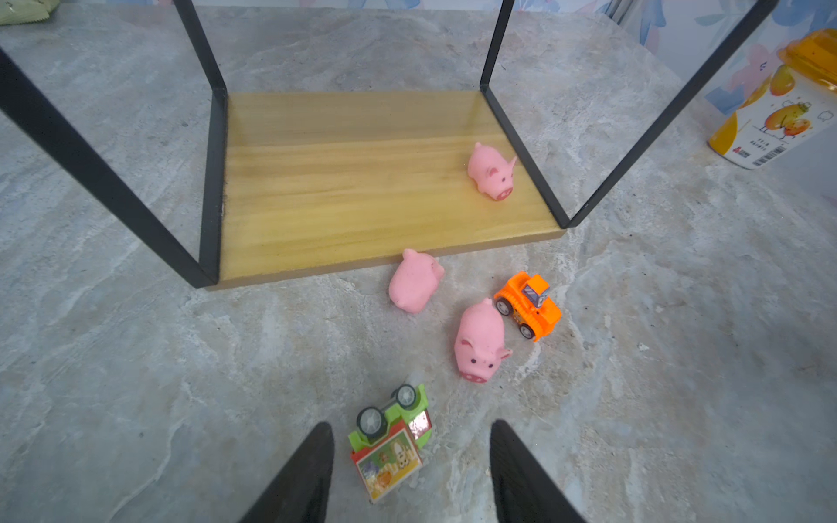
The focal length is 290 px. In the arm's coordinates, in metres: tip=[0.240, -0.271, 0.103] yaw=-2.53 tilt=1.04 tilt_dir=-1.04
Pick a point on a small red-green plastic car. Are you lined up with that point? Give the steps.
Small red-green plastic car: at (389, 437)
Going straight down, the gripper lands at: (392, 449)
Offset right in the picture ≈ -0.002 m
Offset up in the picture ≈ 0.005 m
Picture right, in the arm's axes = (cos(yaw), sin(yaw)) = (cos(-2.53), sin(-2.53)) = (-0.819, -0.574)
Picture up, in the arm's axes = (-sin(yaw), cos(yaw)) = (0.574, -0.819)
Move = offset right × picture right + offset up × picture up = -0.002 × (-0.819, -0.574) + 0.005 × (0.574, -0.819) = (0.005, -0.003) m
New position = tip + move = (0.240, -0.271) + (0.005, -0.003) = (0.245, -0.274) m
Length of the move = √(0.005² + (-0.003)²) = 0.006 m
Lined up (within 0.02 m)? 0.006 < 0.02, so yes
